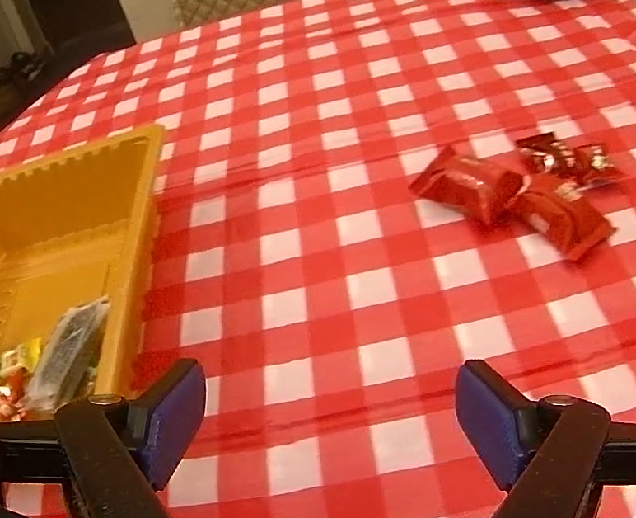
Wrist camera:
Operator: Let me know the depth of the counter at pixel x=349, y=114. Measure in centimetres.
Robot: Approx. 52.3 cm
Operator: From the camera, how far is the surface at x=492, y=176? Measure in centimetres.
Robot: Approx. 38.2 cm
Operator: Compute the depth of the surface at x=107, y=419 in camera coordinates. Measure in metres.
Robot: Approx. 0.093 m
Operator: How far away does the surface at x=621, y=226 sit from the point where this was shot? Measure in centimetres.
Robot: Approx. 36.1 cm
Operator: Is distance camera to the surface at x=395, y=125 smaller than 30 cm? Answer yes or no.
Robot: No
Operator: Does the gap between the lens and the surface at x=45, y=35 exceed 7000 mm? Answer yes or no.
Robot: No
